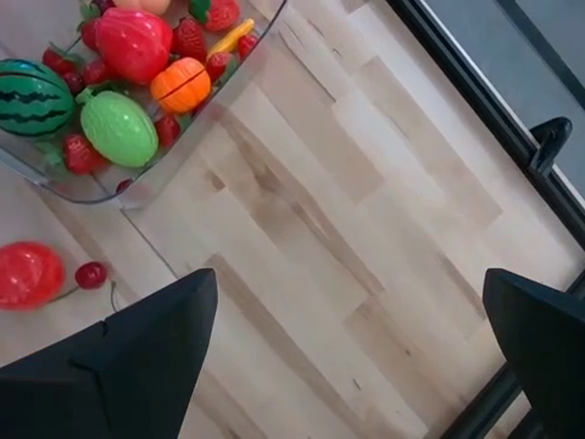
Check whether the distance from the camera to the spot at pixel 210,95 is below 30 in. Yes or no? Yes
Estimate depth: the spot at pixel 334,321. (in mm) Close to 383 mm.
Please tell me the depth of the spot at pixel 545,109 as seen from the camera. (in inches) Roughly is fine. Roughly 58 in from the viewpoint.
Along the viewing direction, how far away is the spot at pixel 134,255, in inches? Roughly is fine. Roughly 14 in.
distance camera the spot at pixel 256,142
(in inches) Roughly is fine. It's about 16 in away.
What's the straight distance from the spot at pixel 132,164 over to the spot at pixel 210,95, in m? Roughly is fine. Estimated: 0.09 m.
